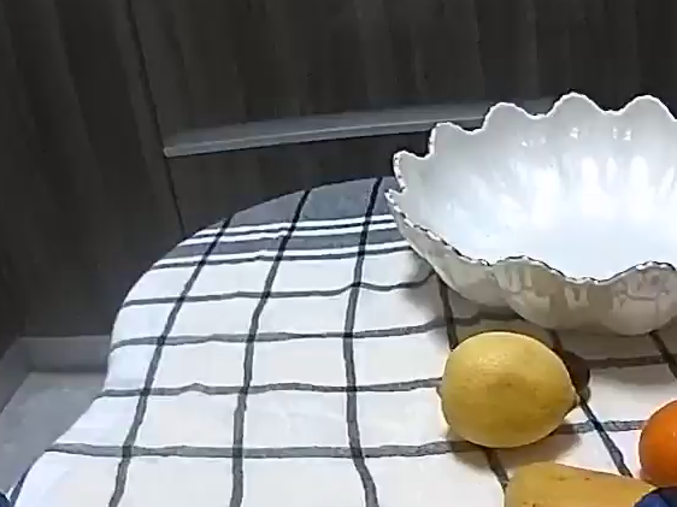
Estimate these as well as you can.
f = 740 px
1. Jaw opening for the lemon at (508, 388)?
Approx. 59 millimeters
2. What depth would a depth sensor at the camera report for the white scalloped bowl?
Approx. 536 millimeters
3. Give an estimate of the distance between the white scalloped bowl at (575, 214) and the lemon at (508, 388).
Approx. 261 millimeters
